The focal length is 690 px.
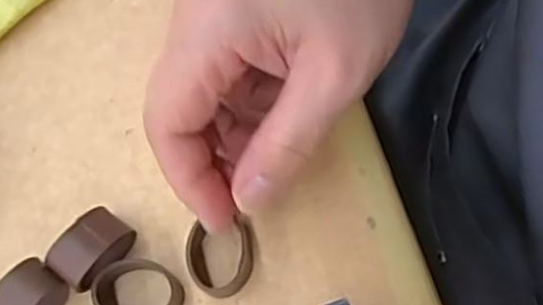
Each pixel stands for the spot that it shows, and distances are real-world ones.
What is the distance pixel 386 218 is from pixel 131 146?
0.115m

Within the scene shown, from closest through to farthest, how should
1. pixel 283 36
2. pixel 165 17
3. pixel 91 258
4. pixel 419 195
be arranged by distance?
pixel 283 36
pixel 91 258
pixel 165 17
pixel 419 195

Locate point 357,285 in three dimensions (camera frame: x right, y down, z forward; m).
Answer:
(0.035, 0.054, 0.282)

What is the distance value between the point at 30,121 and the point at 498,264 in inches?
9.70

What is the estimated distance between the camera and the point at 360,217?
0.949ft

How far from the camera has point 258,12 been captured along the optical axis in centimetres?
23.5

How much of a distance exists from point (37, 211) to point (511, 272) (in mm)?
237

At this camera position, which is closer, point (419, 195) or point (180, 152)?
point (180, 152)

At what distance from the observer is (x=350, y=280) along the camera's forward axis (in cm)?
28.3

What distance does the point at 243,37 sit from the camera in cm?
23.6

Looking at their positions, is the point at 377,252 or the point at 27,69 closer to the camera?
the point at 377,252

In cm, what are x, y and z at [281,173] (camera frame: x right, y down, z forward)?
(0.4, 0.8, 25.4)

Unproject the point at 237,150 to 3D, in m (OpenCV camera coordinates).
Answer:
(-0.014, -0.001, 0.290)

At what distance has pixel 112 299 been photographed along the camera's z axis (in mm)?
284

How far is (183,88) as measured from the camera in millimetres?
240

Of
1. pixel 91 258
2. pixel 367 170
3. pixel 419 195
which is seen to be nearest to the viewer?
pixel 91 258

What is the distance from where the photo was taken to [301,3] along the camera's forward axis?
0.235 meters

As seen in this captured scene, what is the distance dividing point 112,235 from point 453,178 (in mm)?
199

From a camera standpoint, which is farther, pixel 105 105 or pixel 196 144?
pixel 105 105

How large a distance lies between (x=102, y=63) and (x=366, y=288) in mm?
156

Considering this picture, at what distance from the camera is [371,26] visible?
0.242m

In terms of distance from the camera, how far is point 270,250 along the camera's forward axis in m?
0.287

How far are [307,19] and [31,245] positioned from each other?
0.500 ft
